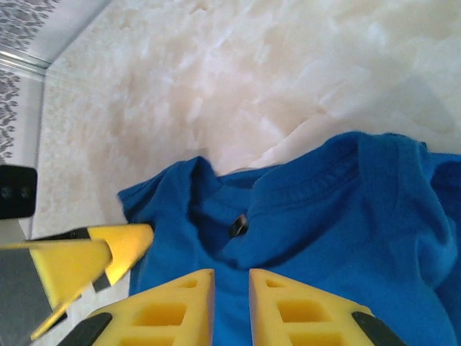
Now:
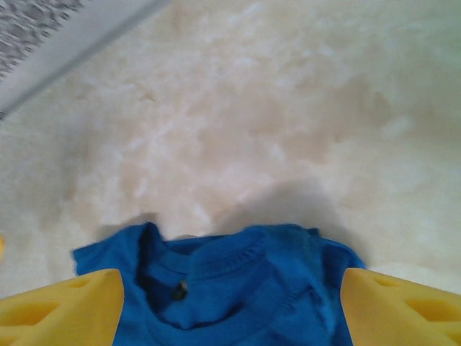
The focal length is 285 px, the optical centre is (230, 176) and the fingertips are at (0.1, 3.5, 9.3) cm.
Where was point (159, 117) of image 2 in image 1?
[214, 26]
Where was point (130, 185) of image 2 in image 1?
[181, 109]
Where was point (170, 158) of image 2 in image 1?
[228, 70]
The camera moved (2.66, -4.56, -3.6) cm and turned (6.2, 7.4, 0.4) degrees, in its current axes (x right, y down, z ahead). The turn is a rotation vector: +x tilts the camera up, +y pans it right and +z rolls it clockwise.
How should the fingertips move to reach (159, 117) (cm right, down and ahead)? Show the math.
In image 1: (214, 26)
Lens distortion: small
With the camera's turn undone = (214, 26) rotated by (-6.2, -7.4, -0.4) degrees = (177, 62)
Disparity in y = 62 - 117 = -55 px
Pixels from centre = 62 - 176 = -114 px
Depth = (focal length * move down - pixels from centre * move ahead) / disparity = (285 * (-4.56) - (-114) * (-3.6)) / (-55) = (-1299.6 - 410.4) / (-55) = -1710 / (-55) = 31.1 cm
Right of the camera = (x - centre x) * depth / focal length = (159 - 230) * 31.1 / 285 = -7.7 cm
Down from the camera = (y - centre y) * depth / focal length = (117 - 176) * 31.1 / 285 = -6.4 cm
Offset = (right, down, depth) - fingertips = (-7.7, -6.4, 31.1) - (0.1, 3.5, 9.3) = (-7.8, -9.9, 21.8) cm
Between the fingers? no
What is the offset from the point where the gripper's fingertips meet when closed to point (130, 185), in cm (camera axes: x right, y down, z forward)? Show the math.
In image 1: (181, 109)
Lens distortion: small
With the camera's turn undone = (181, 109) rotated by (-6.2, -7.4, -0.4) degrees = (143, 140)
Disparity in y = 140 - 185 = -45 px
Pixels from centre = 140 - 176 = -36 px
Depth = (focal length * move down - pixels from centre * move ahead) / disparity = (285 * (-4.56) - (-36) * (-3.6)) / (-45) = (-1299.6 - 129.6) / (-45) = -1429.2 / (-45) = 31.8 cm
Right of the camera: about -11.3 cm
Down from the camera: about 1.1 cm
Offset = (right, down, depth) - fingertips = (-11.3, 1.1, 31.8) - (0.1, 3.5, 9.3) = (-11.4, -2.4, 22.5) cm
Between the fingers? no
